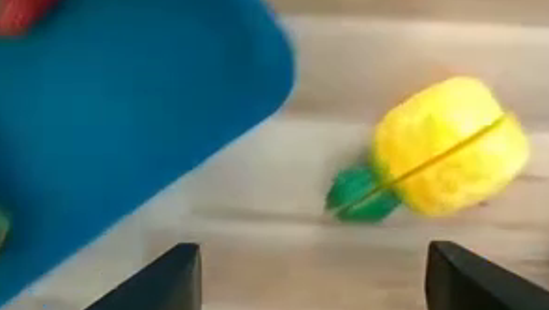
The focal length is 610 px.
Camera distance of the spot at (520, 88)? 0.255m.
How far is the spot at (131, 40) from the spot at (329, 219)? 0.116m.
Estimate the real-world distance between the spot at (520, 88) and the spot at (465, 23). 0.036m.
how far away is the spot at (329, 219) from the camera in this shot 0.274m.
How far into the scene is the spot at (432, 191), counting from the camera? 0.224m.
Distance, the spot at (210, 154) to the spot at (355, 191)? 0.066m.
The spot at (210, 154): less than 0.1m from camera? No.
